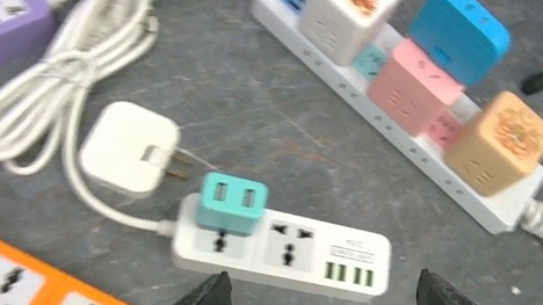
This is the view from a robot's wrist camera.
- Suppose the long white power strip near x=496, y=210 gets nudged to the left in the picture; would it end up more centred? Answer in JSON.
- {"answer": "yes"}
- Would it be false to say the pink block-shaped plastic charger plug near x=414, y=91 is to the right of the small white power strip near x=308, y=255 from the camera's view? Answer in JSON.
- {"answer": "no"}
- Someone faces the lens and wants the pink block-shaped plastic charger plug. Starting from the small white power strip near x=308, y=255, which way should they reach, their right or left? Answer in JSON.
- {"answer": "left"}
